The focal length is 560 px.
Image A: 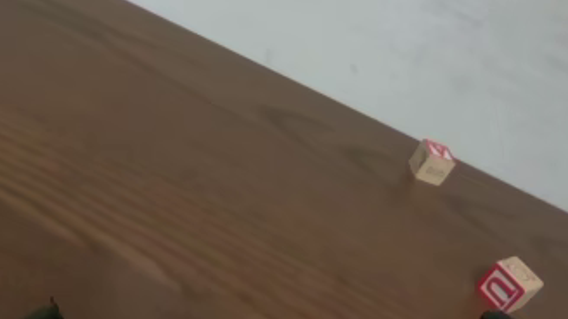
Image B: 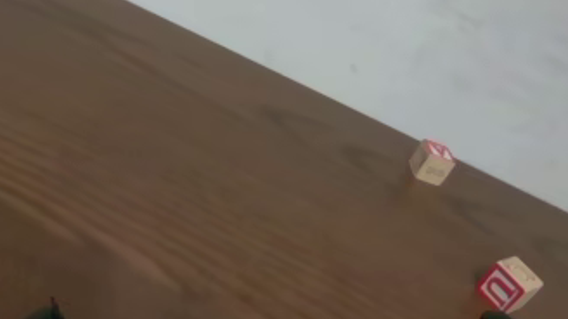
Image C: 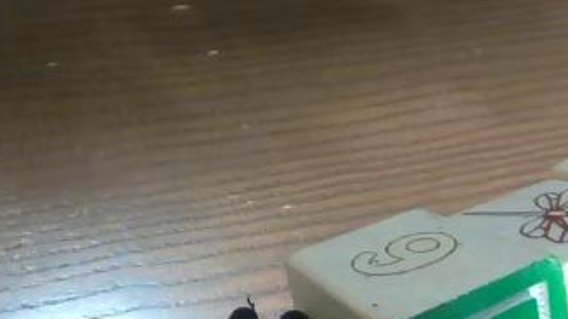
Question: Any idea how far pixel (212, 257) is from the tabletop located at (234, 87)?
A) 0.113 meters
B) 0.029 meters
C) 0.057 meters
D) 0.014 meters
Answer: C

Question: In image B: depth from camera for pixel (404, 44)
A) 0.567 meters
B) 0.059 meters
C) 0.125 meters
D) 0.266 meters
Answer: A

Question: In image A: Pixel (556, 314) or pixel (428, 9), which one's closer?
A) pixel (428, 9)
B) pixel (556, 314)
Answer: B

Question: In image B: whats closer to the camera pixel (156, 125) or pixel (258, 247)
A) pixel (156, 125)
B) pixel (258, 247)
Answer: B

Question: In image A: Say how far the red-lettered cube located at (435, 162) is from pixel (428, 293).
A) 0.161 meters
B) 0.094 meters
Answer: A

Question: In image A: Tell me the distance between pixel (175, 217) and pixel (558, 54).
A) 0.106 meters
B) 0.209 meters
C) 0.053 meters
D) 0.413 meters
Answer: D

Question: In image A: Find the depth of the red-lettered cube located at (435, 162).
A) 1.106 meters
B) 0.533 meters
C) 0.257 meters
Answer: B

